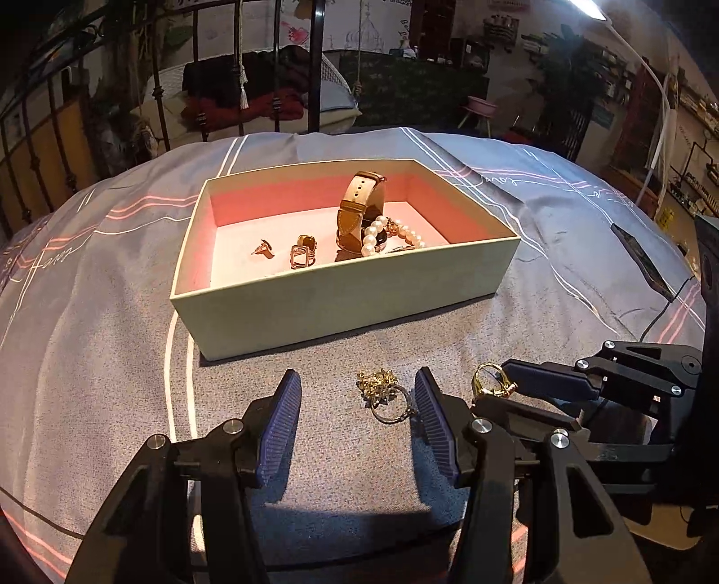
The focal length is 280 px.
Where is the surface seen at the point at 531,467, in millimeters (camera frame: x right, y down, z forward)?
(51, 49, 60)

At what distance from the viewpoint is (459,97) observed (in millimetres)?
2186

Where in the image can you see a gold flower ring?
[382,393]

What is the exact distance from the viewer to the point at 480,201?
0.291 meters

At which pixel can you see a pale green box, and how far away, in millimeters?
(342, 301), 134 millimeters

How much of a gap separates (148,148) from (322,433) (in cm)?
136.9

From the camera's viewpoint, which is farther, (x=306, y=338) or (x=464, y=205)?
(x=464, y=205)

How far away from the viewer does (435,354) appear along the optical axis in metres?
0.148

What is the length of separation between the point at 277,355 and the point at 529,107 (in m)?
3.244

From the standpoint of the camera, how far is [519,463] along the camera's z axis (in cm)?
6.1

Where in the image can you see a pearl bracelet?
(382, 236)

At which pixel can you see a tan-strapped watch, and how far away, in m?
(360, 211), 0.172 m

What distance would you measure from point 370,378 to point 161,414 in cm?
11.2

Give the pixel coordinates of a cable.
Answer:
(656, 318)

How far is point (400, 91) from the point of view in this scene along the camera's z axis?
1.939 m

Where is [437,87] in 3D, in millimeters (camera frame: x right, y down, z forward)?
(762, -2114, 2023)

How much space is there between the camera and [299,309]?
0.128 m

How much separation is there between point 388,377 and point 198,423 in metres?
0.098

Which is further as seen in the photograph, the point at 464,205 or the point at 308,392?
the point at 464,205

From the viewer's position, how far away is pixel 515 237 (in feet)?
0.496

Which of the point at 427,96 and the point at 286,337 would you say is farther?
the point at 427,96

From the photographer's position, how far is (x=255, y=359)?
137 millimetres
